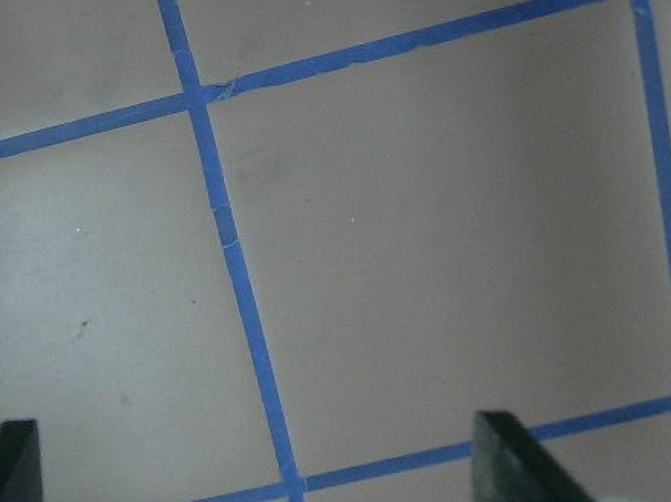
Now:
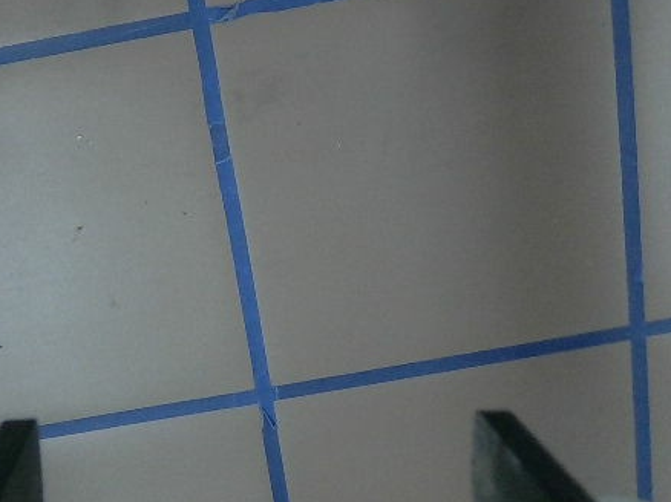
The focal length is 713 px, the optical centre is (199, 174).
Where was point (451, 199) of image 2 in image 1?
[479, 270]
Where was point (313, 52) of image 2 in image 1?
[318, 125]
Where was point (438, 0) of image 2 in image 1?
[449, 62]
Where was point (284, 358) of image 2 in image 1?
[311, 448]
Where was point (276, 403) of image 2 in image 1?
[305, 495]
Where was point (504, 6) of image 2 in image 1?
[521, 63]
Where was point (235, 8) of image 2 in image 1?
[231, 85]
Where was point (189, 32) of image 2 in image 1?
[185, 114]
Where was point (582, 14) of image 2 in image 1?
[607, 65]
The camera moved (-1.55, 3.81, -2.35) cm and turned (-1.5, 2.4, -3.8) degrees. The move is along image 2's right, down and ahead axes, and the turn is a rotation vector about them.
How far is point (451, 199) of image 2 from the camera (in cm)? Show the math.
In image 1: (479, 270)
Lens distortion: small
Corrected for the turn = (479, 270) rotated by (1.5, -2.4, 3.8) degrees = (438, 267)
Parallax in y = 267 - 199 = 68 px
Pixels from centre = 267 - 174 = 93 px
Depth = (focal length * move down - pixels from centre * move ahead) / parallax = (713 * 3.81 - 93 * (-2.35)) / 68 = (2716.53 - (-218.55)) / 68 = 2935.08 / 68 = 43.2 cm
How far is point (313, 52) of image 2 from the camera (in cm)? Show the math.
In image 1: (318, 125)
Lens distortion: small
Corrected for the turn = (318, 125) rotated by (1.5, -2.4, 3.8) degrees = (291, 114)
Parallax in y = 114 - 52 = 62 px
Pixels from centre = 114 - 174 = -60 px
Depth = (focal length * move down - pixels from centre * move ahead) / parallax = (713 * 3.81 - (-60) * (-2.35)) / 62 = (2716.53 - 141) / 62 = 2575.53 / 62 = 41.5 cm
